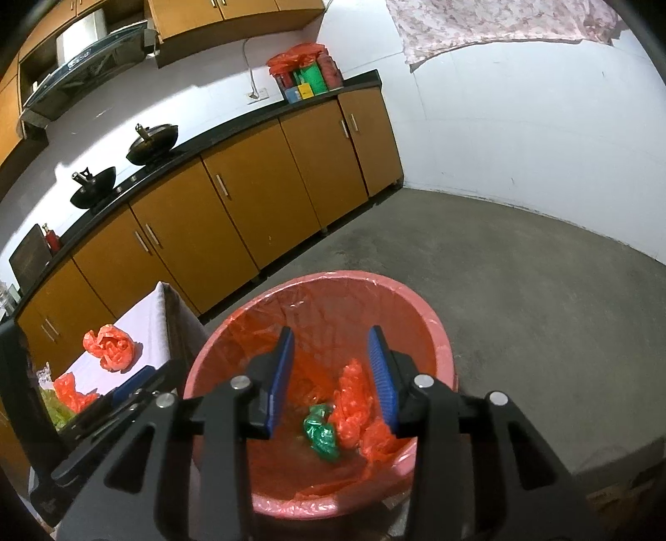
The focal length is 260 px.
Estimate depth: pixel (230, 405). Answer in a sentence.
Pixel (230, 405) lies at roughly 64 mm from the camera.

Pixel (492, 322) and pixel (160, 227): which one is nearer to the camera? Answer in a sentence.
When pixel (492, 322) and pixel (160, 227) are compared by distance to the camera, the closer is pixel (492, 322).

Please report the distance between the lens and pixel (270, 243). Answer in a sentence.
In this image, the depth of pixel (270, 243) is roughly 1255 mm.

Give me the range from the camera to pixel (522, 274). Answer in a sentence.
Looking through the camera, pixel (522, 274) is about 778 mm away.

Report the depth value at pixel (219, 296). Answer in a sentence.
The distance from the camera to pixel (219, 296) is 1178 mm.

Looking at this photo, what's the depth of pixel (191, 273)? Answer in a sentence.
The z-distance from the camera to pixel (191, 273) is 1057 mm.

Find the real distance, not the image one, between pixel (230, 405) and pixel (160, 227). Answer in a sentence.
A string stretched from pixel (230, 405) to pixel (160, 227) would measure 1124 mm.

